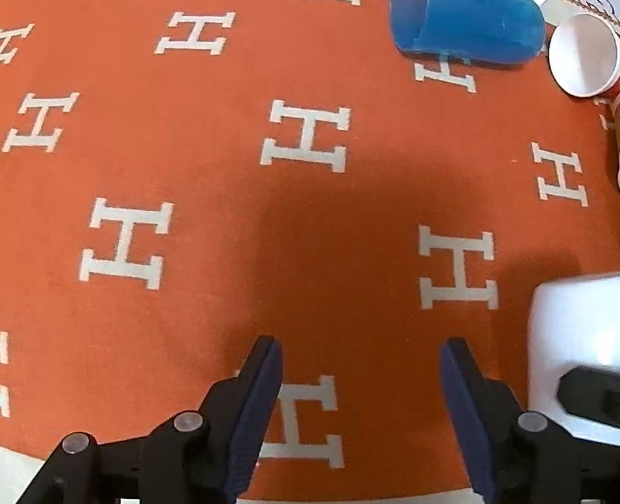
the woven orange cloth @ [217, 142] further from lens than the smooth white cup @ [596, 325]
(Y/N)
Y
The spot at [528, 417] is how far from the camera? Use centimetres. Tell me briefly.
About 7.6 cm.
Can you see whether the translucent blue plastic tumbler @ [467, 17] or the spot at [100, 421] is farther from the camera? Answer in a sentence.
That would be the translucent blue plastic tumbler @ [467, 17].
What is the depth value of the red paper cup @ [593, 54]? Use centimetres. Tell me briefly.
22.7 cm from the camera.
The spot at [615, 304] is it farther from camera than the spot at [74, 451]? (Y/N)
Y
